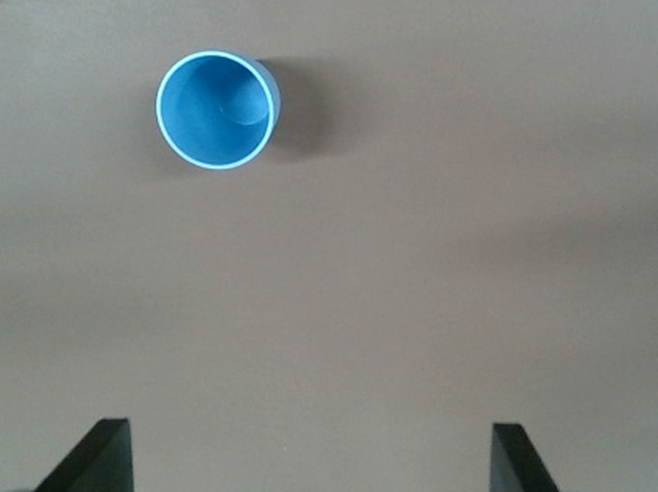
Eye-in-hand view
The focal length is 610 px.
fingers -> the sky-blue cup at (218, 98): lateral, vertical, depth?
Answer: left 100 mm, up 116 mm and forward 354 mm
